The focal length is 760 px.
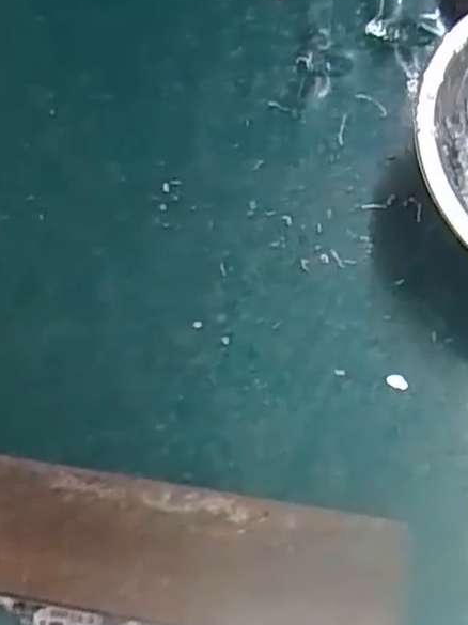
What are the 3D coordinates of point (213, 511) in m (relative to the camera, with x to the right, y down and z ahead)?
(-0.005, 0.053, 0.221)

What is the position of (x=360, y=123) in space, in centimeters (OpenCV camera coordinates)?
(4.7, -7.1, 27.6)

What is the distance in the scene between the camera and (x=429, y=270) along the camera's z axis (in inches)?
9.99

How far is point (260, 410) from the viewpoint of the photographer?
0.245 meters

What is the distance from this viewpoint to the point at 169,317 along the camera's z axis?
260 mm

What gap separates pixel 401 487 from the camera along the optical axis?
0.767 feet

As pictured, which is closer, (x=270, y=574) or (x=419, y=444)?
(x=270, y=574)

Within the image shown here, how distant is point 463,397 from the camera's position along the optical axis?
24.0 cm

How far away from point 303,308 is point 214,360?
3.4cm

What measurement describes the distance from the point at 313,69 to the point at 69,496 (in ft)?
0.564

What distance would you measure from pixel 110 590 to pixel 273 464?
0.056 meters

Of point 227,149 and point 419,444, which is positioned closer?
point 419,444

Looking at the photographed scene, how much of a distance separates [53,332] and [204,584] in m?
0.096

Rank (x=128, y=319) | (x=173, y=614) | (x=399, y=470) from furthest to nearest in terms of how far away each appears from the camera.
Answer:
(x=128, y=319) → (x=399, y=470) → (x=173, y=614)

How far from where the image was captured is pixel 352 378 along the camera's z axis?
245 millimetres

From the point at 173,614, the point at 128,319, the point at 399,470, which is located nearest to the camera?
the point at 173,614

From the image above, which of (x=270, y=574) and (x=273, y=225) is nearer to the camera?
(x=270, y=574)

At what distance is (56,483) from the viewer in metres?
0.229

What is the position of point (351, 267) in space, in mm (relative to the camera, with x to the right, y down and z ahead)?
(40, -16, 258)

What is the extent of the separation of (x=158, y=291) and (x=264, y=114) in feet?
0.256

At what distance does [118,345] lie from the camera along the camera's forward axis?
259 mm

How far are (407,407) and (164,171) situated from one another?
0.389ft

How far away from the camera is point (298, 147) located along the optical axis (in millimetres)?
275
